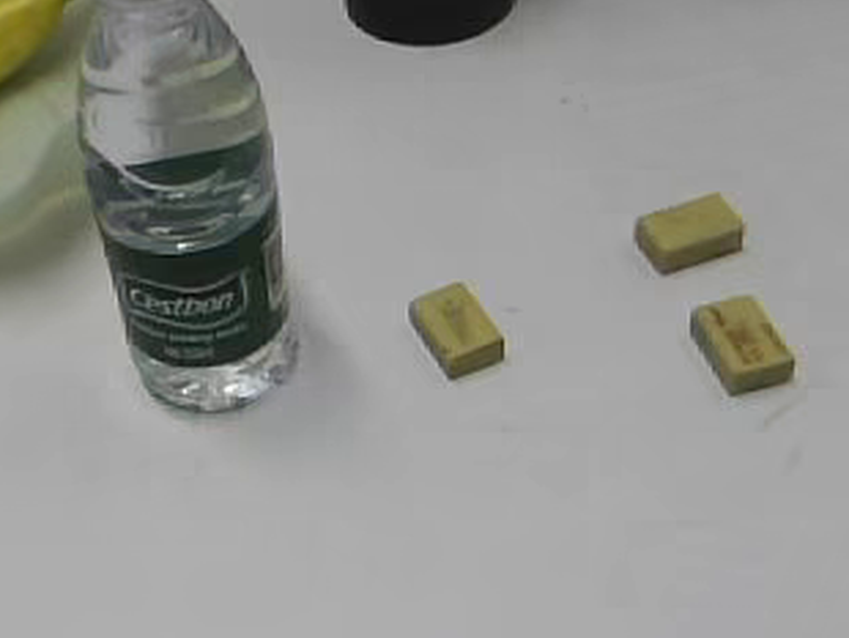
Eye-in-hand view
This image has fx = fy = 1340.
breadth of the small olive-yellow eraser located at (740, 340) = 0.9in
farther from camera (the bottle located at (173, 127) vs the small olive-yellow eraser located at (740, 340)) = the small olive-yellow eraser
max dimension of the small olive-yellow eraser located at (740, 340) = 1.3in
